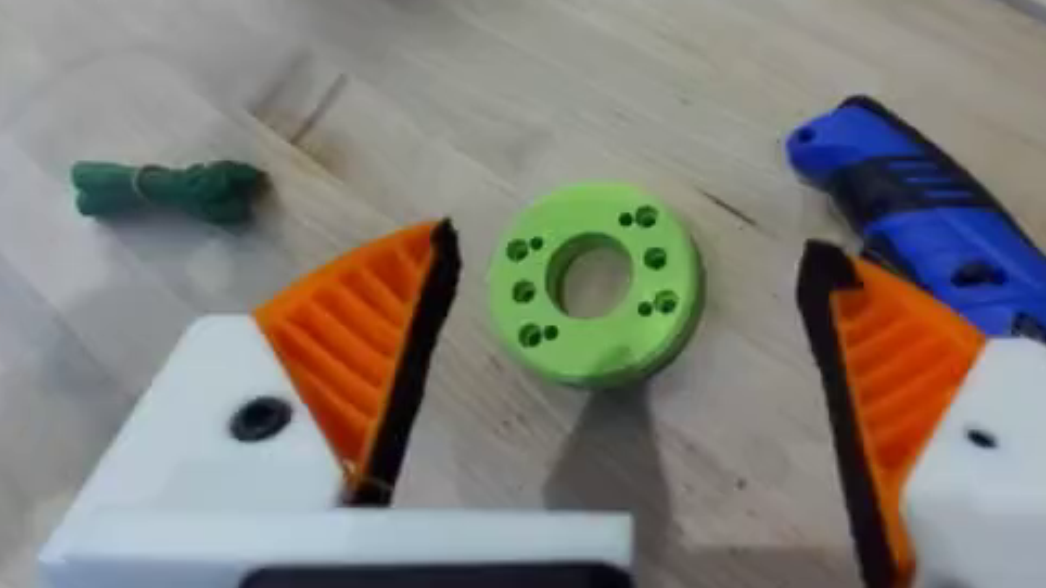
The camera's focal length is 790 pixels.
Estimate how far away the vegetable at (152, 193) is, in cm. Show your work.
Real span ~ 9.1 cm
Opposite edges: (79, 193), (261, 193)
Span in the image = 261 - 79 = 182 px
Depth = focal length * real span / span in the image = 790 * 9.1 / 182 = 39.5 cm
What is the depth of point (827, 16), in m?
0.375
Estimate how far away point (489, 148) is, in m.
0.386
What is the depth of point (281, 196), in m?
0.401
